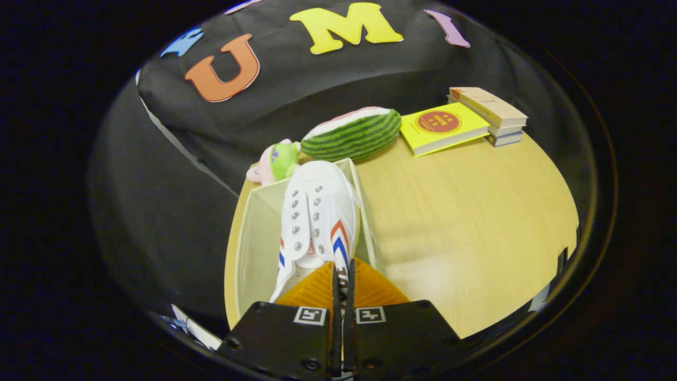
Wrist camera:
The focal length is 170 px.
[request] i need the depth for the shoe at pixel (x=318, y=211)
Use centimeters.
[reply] roughly 15.6 centimeters
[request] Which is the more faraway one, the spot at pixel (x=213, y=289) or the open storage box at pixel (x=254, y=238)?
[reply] the spot at pixel (x=213, y=289)
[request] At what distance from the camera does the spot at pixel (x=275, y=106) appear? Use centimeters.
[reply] roughly 56.0 centimeters
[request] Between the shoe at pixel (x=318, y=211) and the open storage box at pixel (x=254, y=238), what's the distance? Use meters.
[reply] roughly 0.186 meters
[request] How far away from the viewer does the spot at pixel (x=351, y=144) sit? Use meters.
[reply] roughly 0.429 meters
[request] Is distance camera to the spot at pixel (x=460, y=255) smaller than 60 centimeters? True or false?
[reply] true
